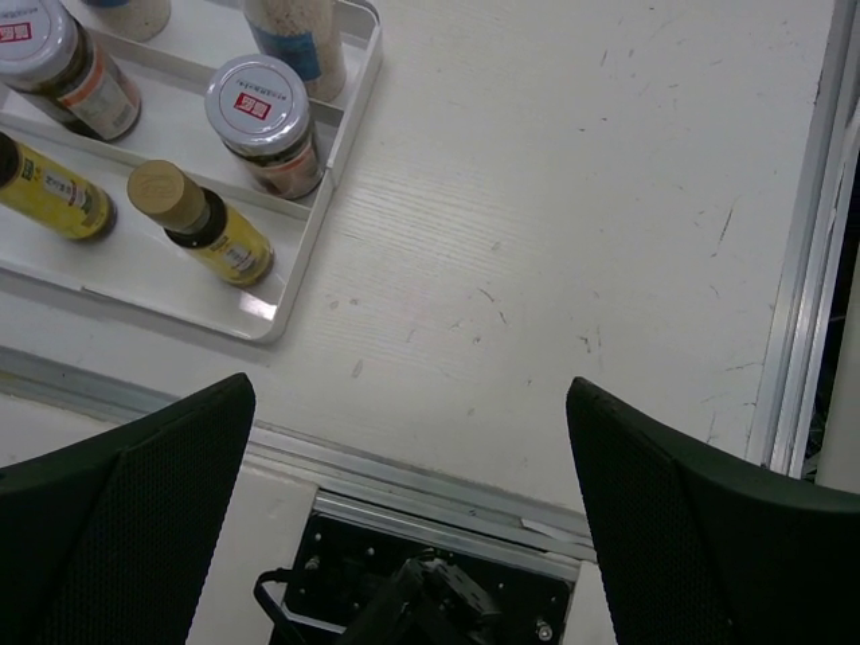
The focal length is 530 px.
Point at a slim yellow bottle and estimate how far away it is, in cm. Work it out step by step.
Position in the image: (195, 218)
Edge pixels: (182, 247), (220, 196)
Size in pixels = √((220 - 182)² + (247 - 196)²) = 64 px
Actual size ≈ 3.6 cm
Distance = focal length · actual size / size in pixels = 530 · 3.6 / 64 = 29.8 cm
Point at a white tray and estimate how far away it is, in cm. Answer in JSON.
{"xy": [136, 269], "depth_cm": 39.8}
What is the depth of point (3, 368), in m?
0.390
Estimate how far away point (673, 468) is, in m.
0.084
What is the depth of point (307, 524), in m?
0.383
